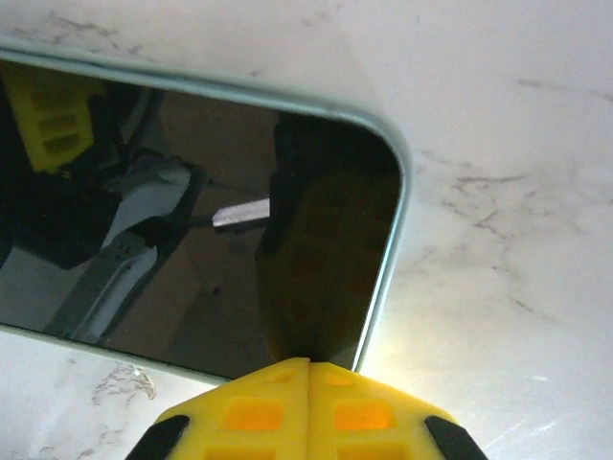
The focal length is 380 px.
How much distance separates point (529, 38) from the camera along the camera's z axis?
65mm

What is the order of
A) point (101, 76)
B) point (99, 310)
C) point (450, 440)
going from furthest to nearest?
point (99, 310) → point (101, 76) → point (450, 440)

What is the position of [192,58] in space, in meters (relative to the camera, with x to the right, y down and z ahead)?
(-0.022, -0.035, 0.074)

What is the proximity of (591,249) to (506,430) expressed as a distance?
54 mm

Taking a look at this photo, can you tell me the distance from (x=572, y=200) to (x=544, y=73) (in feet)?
0.084

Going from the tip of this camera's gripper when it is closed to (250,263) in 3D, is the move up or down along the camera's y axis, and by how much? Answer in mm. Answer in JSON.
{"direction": "up", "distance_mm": 29}

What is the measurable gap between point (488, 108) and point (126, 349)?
0.107 meters

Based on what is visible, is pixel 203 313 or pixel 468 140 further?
pixel 203 313

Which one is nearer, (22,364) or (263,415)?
(263,415)

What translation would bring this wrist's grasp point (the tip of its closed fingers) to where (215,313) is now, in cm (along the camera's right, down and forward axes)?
(-2.4, -1.6, 0.3)

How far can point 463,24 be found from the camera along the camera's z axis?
2.59 inches

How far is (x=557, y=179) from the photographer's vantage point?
0.074m

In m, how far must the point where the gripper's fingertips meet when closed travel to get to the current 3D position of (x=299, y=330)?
0.012

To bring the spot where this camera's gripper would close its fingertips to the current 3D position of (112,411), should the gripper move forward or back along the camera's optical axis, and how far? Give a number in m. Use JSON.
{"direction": "forward", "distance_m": 0.024}

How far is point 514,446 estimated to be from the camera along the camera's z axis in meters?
0.100

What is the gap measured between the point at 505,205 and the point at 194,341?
0.268 ft

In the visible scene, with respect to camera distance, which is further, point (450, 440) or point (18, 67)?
point (18, 67)

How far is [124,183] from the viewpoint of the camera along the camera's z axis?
0.086 meters

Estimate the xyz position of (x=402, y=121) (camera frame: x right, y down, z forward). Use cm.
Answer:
(1.9, -2.2, 7.3)

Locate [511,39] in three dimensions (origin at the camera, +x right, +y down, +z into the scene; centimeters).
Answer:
(3.6, -3.4, 6.6)

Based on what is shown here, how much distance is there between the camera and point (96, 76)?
78mm

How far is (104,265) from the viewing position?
0.095 meters

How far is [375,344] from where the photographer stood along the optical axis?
94mm

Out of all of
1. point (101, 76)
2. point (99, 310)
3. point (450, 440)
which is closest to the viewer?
point (450, 440)

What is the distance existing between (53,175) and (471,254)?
0.097 metres

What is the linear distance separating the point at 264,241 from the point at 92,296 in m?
0.051

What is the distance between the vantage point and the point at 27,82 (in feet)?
0.264
